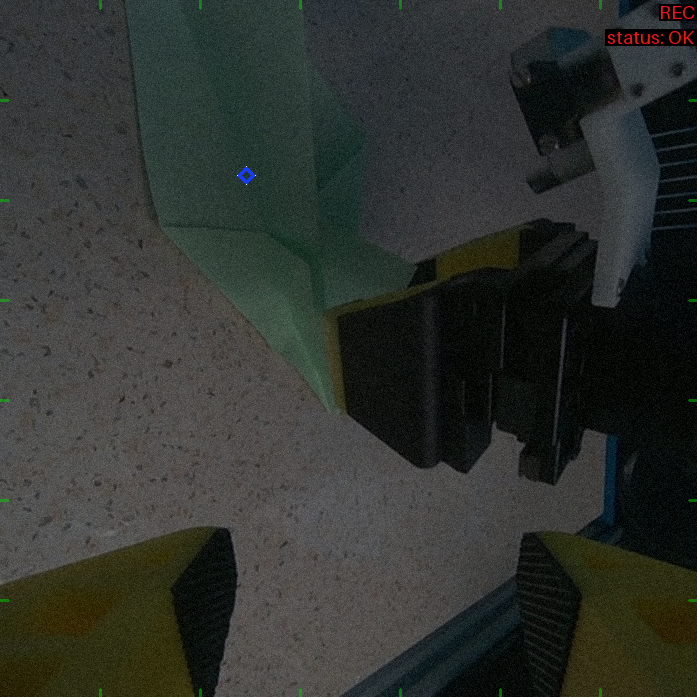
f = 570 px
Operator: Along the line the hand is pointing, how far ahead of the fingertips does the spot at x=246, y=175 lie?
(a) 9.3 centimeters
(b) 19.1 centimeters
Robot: b
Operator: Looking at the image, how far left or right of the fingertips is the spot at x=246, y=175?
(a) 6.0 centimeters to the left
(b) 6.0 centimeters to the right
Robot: a
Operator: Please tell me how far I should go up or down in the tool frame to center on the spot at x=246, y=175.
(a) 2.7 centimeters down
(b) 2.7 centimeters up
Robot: b
